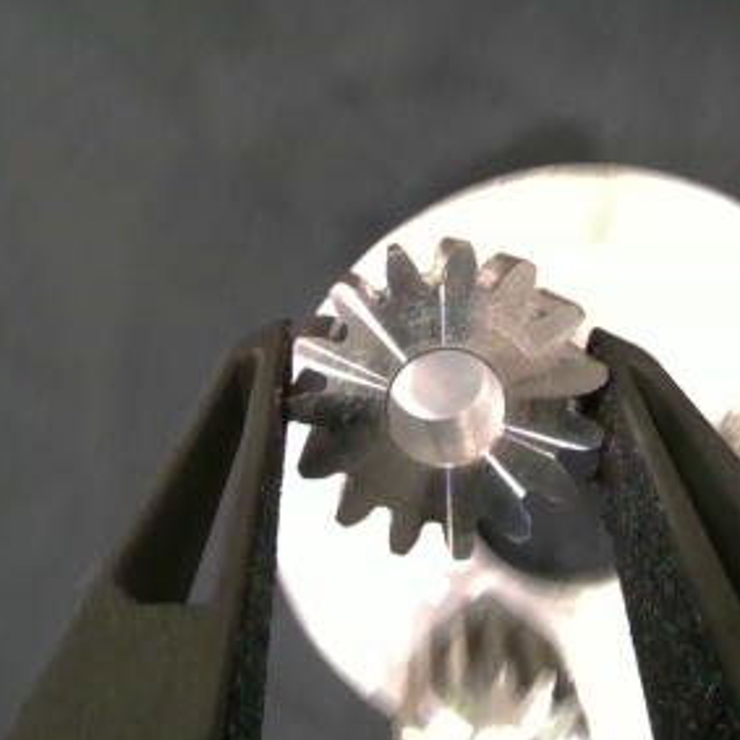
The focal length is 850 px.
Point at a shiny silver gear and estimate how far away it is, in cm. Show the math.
Position in the image: (445, 375)
Opposite edges: (436, 522), (460, 241)
Size in the image = √((460 − 436)² + (522 − 241)²) = 282 px
Physical size ≈ 3.7 cm
Depth = focal length × physical size / size in the image = 850 × 3.7 / 282 = 11.2 cm
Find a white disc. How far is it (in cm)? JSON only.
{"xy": [683, 273], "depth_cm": 18.2}
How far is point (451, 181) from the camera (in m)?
0.188
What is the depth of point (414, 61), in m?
0.184
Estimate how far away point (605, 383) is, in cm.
10.9
